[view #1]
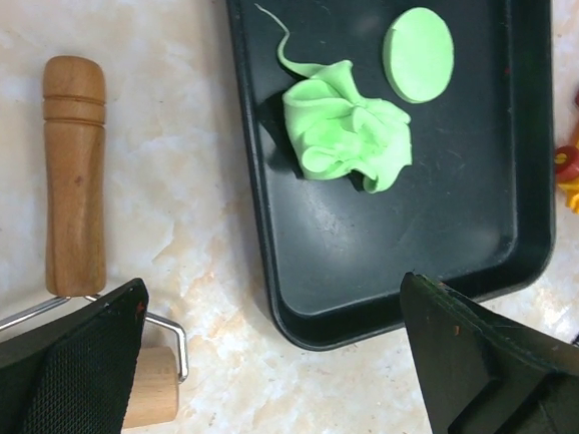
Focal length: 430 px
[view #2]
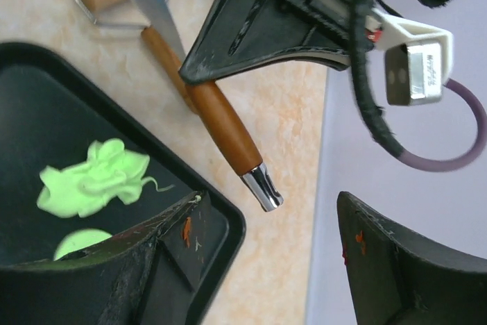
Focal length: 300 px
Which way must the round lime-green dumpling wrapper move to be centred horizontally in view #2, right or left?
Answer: right
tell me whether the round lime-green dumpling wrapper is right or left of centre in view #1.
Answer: right
